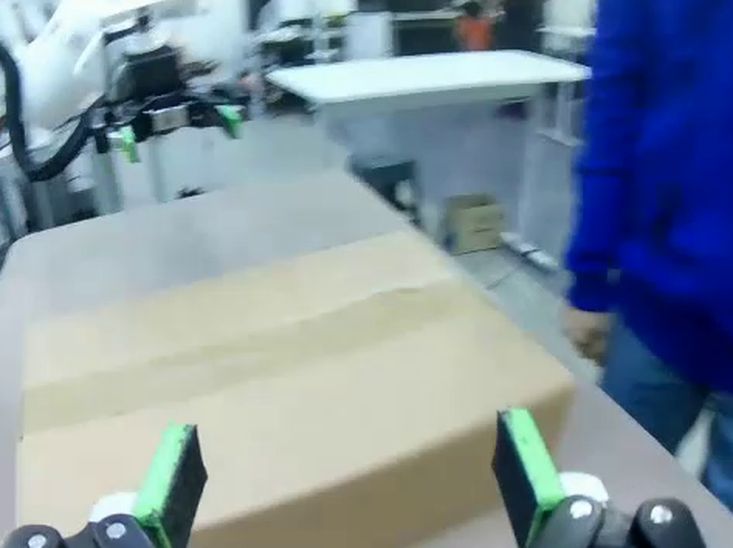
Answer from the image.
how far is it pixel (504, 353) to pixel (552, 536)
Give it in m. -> 0.289 metres
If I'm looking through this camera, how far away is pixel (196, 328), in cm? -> 39.8 centimetres
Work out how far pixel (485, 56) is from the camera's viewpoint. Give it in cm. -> 234.8 centimetres
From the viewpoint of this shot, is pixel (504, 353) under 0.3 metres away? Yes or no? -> No
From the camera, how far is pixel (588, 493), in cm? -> 10.3 centimetres
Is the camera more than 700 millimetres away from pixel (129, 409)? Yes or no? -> No
